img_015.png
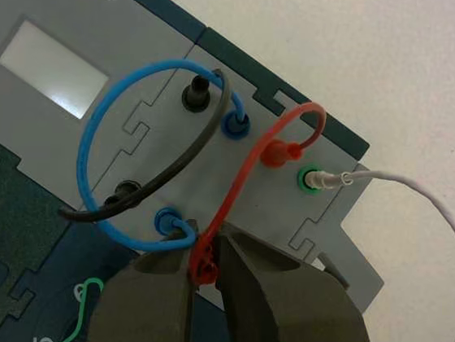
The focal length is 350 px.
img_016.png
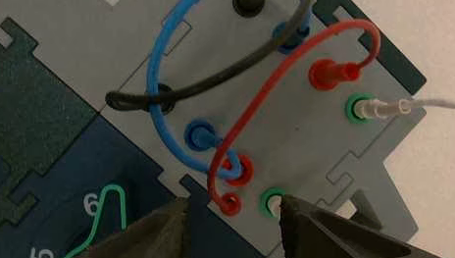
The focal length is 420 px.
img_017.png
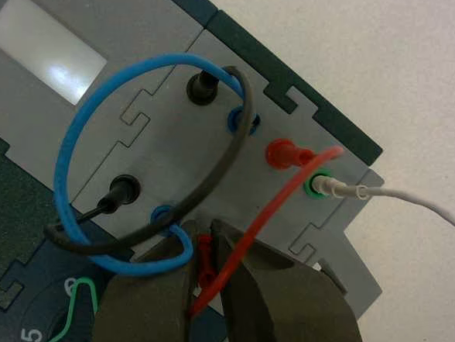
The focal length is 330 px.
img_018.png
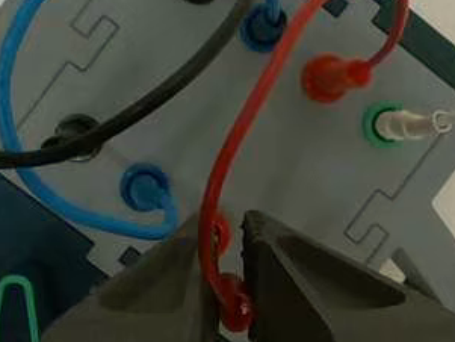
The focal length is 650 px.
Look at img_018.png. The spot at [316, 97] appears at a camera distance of 18.7 cm.
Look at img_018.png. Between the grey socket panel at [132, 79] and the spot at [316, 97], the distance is 5.3 cm.
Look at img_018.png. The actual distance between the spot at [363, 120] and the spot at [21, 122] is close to 9.9 cm.
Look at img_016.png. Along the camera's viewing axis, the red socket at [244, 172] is 18.6 cm out.
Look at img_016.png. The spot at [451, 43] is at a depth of 28.3 cm.
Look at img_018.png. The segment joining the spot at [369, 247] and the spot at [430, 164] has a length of 3.1 cm.
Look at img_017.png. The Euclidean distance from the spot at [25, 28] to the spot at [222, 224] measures 12.0 cm.
